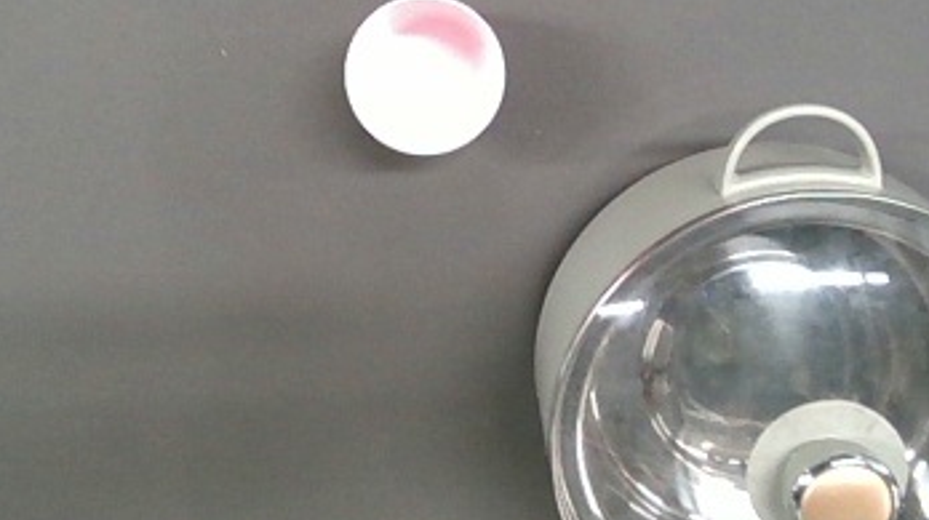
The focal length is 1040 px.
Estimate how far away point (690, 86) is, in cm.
57.2
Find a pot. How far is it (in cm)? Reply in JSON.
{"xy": [807, 433], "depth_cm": 43.4}
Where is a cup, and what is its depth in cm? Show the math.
Location: (425, 73)
Edge pixels: (345, 76), (505, 76)
Apparent size = 505 - 345 = 160 px
Physical size: about 7.9 cm
Depth = focal length * physical size / apparent size = 1040 * 7.9 / 160 = 51.4 cm
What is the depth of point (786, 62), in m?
0.567
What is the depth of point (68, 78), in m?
0.584
